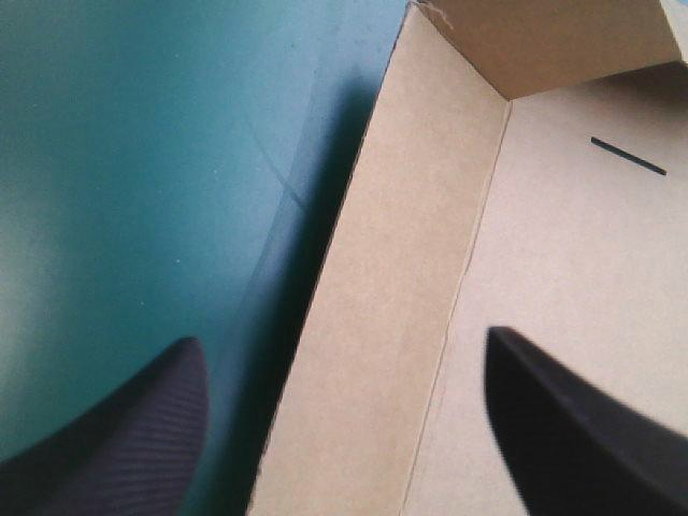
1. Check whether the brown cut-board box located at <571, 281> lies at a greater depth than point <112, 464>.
yes
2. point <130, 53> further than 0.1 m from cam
yes
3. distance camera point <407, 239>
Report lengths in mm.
274 mm
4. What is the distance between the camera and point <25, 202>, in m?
0.234 m
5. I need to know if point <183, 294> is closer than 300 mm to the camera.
yes
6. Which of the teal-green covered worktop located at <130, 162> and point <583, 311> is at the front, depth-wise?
the teal-green covered worktop located at <130, 162>
